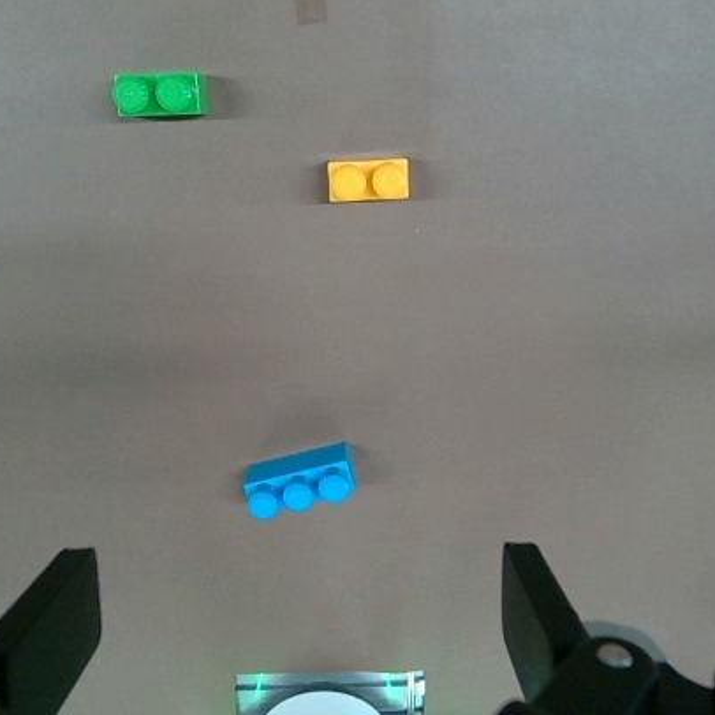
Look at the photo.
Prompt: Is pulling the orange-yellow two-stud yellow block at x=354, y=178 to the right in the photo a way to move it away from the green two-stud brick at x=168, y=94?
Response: yes

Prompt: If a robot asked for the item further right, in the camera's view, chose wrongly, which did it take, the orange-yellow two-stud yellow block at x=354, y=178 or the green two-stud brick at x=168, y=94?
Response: the green two-stud brick

